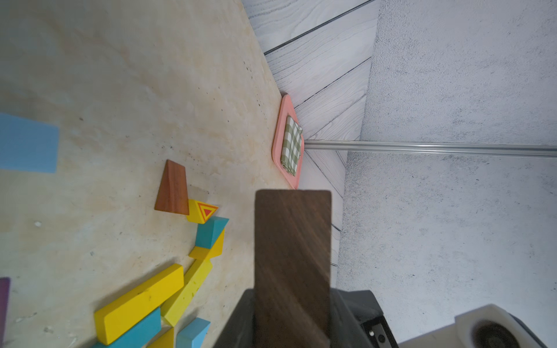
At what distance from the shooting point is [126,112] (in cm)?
19.5

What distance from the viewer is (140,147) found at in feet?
0.69

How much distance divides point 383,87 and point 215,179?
0.55 m

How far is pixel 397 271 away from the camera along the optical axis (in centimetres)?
71.5

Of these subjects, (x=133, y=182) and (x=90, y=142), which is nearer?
(x=90, y=142)

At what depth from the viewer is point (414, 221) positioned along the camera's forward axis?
2.432ft

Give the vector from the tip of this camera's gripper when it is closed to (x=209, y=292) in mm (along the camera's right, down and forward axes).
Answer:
(-136, 128, 251)

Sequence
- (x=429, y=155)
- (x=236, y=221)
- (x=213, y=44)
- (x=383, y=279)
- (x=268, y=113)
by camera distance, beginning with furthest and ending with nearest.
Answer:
(x=429, y=155) > (x=383, y=279) > (x=268, y=113) > (x=236, y=221) > (x=213, y=44)

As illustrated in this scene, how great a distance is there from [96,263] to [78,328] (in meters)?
0.05

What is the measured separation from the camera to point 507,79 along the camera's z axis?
51.5 cm

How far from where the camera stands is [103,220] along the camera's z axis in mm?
183

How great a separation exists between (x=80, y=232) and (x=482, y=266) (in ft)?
3.29

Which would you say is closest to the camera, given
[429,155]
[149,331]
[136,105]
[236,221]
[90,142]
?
[90,142]

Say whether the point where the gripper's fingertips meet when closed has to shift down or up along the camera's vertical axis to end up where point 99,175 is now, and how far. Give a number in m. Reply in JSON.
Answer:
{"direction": "up", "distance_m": 0.059}

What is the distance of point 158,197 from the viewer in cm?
23.4

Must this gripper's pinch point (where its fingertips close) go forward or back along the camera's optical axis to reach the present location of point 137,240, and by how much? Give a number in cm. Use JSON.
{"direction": "forward", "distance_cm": 12.2}

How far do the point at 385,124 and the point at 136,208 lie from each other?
30.43 inches

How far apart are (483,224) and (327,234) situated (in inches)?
36.39

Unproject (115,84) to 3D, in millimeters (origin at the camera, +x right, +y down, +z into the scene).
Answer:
(-161, -89, 184)

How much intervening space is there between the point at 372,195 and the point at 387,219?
9.9cm

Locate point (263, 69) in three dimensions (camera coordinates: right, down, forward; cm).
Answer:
(-5.3, -26.7, 48.3)

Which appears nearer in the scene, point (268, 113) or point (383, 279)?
point (268, 113)

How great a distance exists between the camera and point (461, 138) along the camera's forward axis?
2.430 ft

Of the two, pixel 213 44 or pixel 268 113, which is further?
pixel 268 113

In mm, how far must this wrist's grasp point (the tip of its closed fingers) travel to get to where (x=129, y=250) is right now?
204

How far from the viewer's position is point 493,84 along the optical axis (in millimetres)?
530

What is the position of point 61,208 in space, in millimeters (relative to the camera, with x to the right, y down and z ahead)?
(-179, 18, 155)
